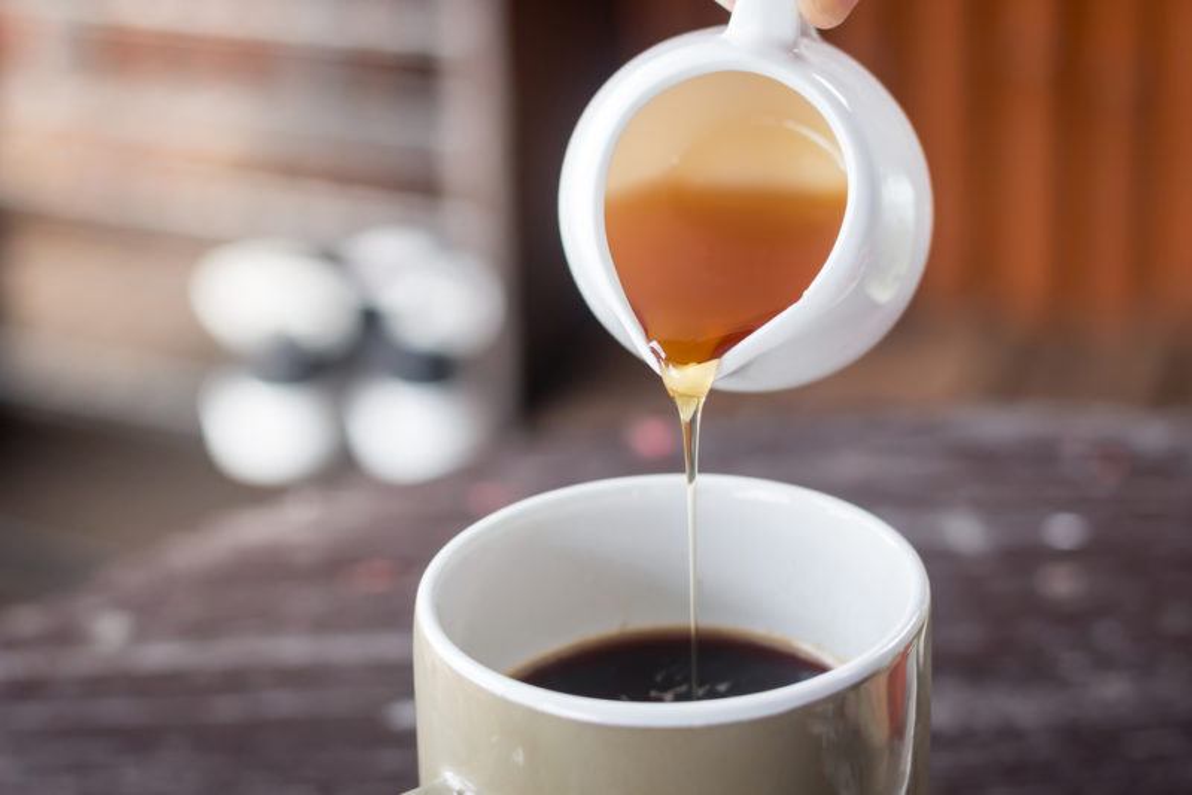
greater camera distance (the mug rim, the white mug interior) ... white mug interior
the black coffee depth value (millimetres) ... 425
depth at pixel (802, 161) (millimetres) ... 413
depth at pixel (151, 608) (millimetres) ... 542
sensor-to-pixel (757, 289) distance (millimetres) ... 416
